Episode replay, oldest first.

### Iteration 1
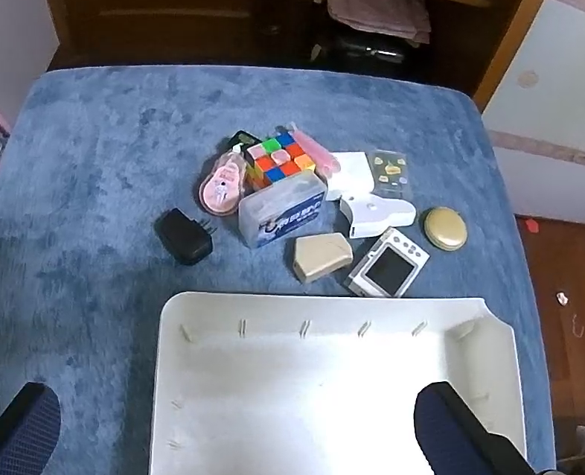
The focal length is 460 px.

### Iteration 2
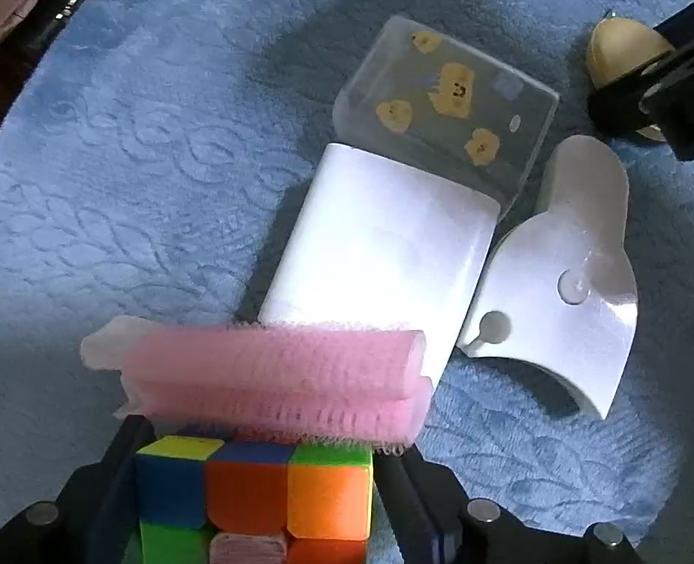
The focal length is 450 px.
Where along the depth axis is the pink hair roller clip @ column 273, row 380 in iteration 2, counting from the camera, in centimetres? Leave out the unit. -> 9.4
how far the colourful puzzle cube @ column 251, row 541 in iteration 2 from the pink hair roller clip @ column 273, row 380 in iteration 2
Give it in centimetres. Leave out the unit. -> 3.6
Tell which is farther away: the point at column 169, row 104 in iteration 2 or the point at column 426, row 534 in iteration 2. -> point at column 169, row 104 in iteration 2
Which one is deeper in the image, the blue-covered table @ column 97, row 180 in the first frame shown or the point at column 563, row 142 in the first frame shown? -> point at column 563, row 142 in the first frame shown
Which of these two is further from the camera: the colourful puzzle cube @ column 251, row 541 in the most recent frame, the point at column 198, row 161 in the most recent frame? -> point at column 198, row 161 in the most recent frame
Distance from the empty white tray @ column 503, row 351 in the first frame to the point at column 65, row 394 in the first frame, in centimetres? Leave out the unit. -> 41.2
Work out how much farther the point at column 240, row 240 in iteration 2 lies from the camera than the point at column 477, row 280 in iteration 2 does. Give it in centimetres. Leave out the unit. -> 2.4
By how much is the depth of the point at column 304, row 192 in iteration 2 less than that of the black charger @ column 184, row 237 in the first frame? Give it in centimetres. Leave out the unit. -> 30.3
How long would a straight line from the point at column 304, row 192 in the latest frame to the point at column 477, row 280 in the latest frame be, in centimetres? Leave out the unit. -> 6.4
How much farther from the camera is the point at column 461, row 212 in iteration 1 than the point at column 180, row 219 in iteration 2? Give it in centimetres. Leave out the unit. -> 39.0
